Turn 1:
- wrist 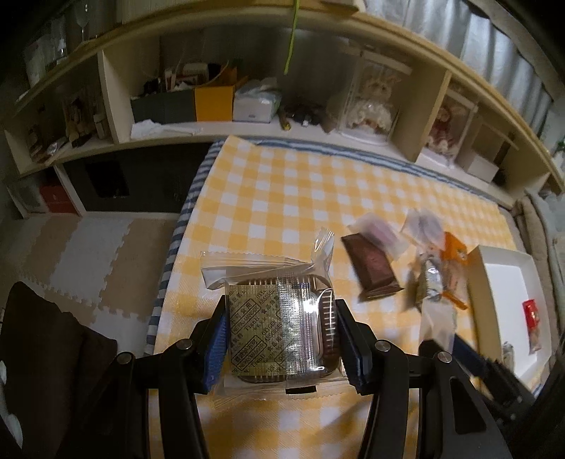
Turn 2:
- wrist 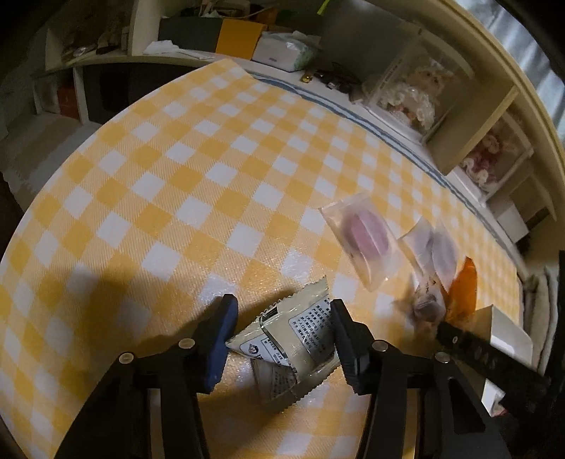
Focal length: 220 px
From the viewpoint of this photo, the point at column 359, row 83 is 35.1cm away.
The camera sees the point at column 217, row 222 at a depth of 14.9cm.
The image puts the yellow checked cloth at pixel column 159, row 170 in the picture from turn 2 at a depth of 14.5cm.
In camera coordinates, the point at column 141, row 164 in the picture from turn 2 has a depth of 13.9cm.
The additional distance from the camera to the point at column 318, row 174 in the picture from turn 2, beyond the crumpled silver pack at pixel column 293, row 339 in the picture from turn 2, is 9.6cm.
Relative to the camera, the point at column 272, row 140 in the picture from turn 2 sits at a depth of 19.7cm.
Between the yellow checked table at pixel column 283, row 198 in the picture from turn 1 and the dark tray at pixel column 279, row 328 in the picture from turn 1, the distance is 21.6cm.
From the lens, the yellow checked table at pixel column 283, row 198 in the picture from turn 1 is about 28.7cm away.
